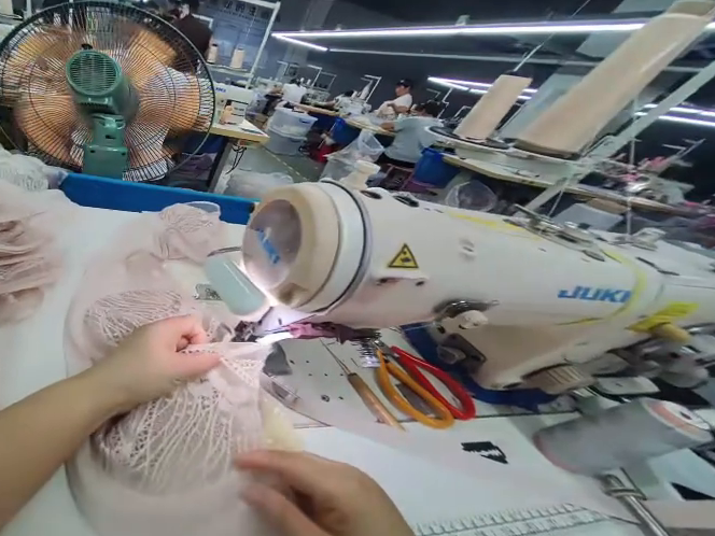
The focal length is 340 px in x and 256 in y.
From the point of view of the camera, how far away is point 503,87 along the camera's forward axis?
564 mm

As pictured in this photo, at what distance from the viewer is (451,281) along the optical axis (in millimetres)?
254

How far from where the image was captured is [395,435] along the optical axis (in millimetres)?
378

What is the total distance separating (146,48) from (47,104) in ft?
0.95

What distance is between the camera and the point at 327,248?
0.651 ft

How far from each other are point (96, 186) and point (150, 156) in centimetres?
23.5

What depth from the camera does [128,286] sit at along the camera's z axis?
0.33 m

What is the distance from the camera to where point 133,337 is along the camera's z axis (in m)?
0.22

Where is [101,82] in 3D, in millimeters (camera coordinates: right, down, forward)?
(-399, -423, 428)

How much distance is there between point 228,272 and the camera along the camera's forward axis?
24.1 cm

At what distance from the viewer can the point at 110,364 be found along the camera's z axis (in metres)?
0.20

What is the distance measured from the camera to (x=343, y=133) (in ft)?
14.24

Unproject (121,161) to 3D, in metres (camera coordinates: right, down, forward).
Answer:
(-0.448, -0.288, 0.556)

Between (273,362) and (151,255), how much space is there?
217mm

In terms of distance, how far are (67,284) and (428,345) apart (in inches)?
18.34

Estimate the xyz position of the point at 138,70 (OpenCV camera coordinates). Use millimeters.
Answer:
(-446, -595, 594)
